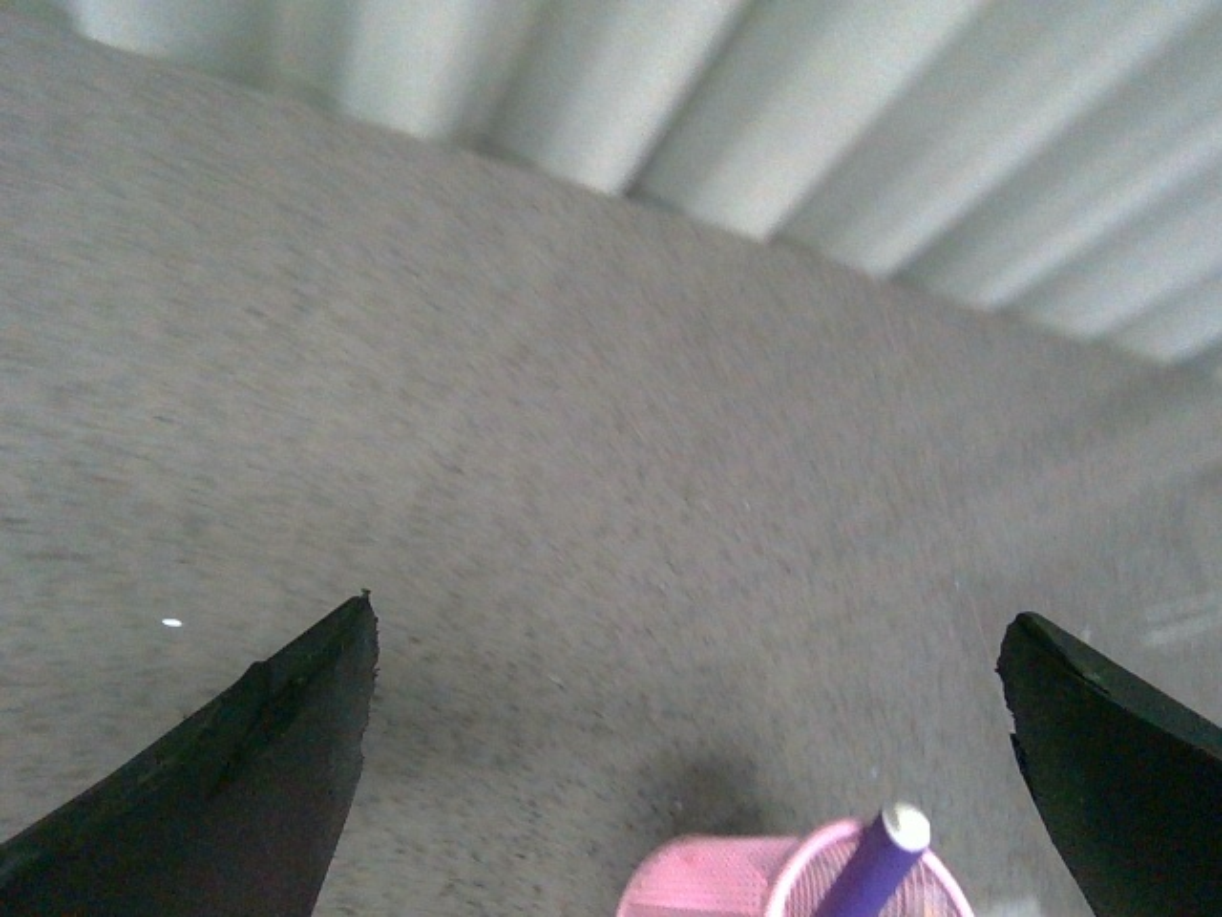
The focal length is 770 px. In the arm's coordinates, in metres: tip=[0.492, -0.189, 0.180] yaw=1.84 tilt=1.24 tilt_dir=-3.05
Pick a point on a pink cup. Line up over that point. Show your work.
Pink cup: at (697, 877)
Going straight down, the gripper lands at: (322, 890)
Error right in the picture ≈ 0.121 m
Error up in the picture ≈ 0.009 m
Picture right, in the arm's axes = (cos(yaw), sin(yaw)) = (cos(1.84), sin(1.84)) = (-0.266, 0.964)
Picture up, in the arm's axes = (-sin(yaw), cos(yaw)) = (-0.964, -0.266)
Move = error right × picture right + error up × picture up = 0.121 × (-0.266, 0.964) + 0.009 × (-0.964, -0.266) = (-0.041, 0.114) m
Target = tip + move = (0.492, -0.189) + (-0.041, 0.114) = (0.451, -0.075) m
Length of the move = √((-0.041)² + 0.114²) = 0.121 m
Lined up before the move (within 0.02 m)? 0.121 ≥ 0.02, so no
